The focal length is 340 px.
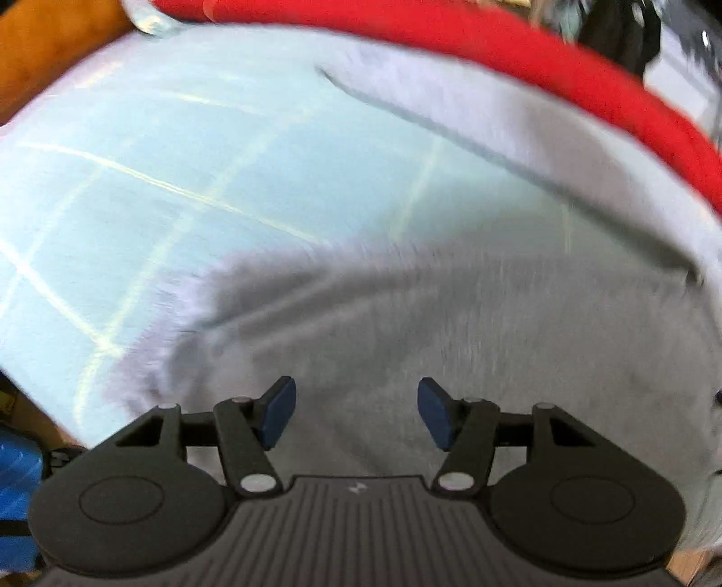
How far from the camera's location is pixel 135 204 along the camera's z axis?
0.773 feet

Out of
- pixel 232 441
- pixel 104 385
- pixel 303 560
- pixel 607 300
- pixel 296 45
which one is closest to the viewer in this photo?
pixel 303 560

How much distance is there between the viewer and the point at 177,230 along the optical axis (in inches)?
8.98

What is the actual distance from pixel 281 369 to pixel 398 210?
0.158 meters

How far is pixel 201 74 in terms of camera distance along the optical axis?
0.351 m

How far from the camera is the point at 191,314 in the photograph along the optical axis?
0.196m

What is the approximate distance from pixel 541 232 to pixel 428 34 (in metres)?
0.501

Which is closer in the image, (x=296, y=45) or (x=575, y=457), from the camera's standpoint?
(x=575, y=457)

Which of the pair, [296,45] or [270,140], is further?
[296,45]

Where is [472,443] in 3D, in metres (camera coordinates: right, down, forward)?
(0.030, 0.037, 0.081)

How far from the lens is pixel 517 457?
0.173 metres

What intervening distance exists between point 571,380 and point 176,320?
0.278 metres

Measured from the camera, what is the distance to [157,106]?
30.3cm

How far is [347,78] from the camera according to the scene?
37.8 centimetres

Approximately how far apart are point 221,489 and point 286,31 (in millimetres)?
727

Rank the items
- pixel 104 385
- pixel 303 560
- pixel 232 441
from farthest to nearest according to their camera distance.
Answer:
pixel 104 385
pixel 232 441
pixel 303 560

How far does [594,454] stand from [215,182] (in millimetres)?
300

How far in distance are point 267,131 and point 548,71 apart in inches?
23.31

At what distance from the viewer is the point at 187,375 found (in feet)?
0.596

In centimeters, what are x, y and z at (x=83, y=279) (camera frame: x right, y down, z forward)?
(-21.7, -1.9, 19.7)

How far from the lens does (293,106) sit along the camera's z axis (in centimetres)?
32.7

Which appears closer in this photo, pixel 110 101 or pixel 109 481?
pixel 109 481

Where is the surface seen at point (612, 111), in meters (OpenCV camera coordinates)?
(0.559, -0.426, 0.493)
